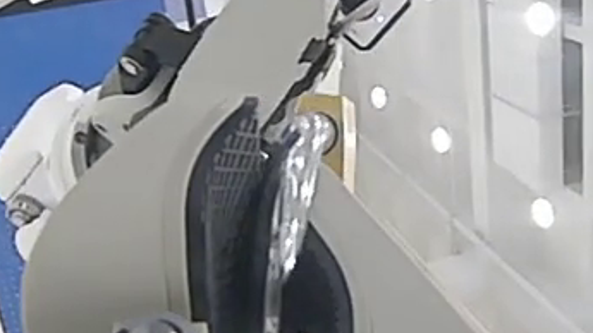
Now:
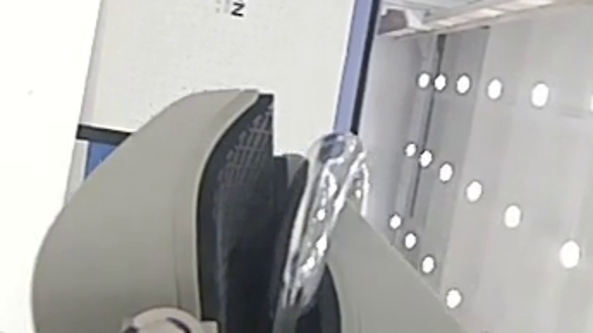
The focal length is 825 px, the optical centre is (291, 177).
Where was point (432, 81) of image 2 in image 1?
out of view
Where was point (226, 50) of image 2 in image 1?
out of view
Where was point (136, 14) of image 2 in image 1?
out of view
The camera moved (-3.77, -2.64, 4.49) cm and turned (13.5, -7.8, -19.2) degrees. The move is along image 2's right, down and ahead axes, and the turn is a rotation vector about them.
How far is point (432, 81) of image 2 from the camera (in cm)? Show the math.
Match in image 1: out of view, so can't triangulate
Estimated depth ≈ 1054.8 cm
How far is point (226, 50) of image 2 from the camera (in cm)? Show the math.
Match in image 1: out of view, so can't triangulate
Estimated depth ≈ 313.5 cm
